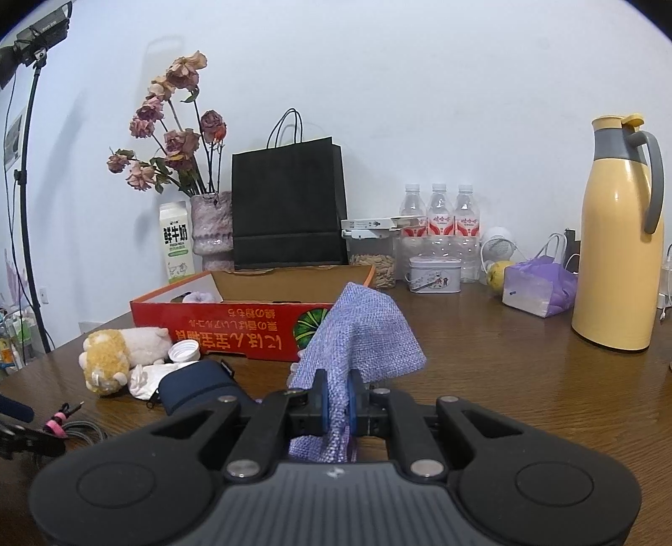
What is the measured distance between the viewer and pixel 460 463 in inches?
2.52

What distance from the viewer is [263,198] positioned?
25.38 inches

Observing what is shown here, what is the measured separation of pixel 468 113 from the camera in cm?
59.1

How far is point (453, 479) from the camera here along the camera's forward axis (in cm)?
5.2

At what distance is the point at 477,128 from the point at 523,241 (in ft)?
0.961

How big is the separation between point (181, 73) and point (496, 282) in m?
0.709

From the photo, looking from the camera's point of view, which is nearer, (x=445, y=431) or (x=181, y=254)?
(x=445, y=431)

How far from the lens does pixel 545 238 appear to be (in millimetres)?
634

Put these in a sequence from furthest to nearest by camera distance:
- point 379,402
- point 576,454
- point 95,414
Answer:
1. point 95,414
2. point 379,402
3. point 576,454

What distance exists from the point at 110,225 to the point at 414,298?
1036 millimetres

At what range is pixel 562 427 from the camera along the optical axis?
0.620 ft

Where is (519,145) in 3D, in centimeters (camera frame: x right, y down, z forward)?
(43.5, -37.6, 58.6)

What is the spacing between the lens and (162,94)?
512 mm

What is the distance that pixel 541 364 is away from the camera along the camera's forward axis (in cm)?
29.0

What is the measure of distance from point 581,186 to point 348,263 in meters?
0.636

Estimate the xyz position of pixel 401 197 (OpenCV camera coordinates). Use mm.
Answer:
(149, -244, 687)

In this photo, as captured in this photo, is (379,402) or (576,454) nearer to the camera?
(576,454)

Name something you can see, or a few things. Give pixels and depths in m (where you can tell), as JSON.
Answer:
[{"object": "milk carton", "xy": [176, 243], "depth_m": 0.664}, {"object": "white cap", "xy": [183, 350], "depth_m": 0.344}, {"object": "tin", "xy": [434, 275], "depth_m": 0.590}, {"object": "purple tissue pack", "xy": [537, 286], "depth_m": 0.425}, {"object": "purple woven cloth", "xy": [360, 340], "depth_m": 0.175}, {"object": "tall yellow thermos", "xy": [618, 251]}]
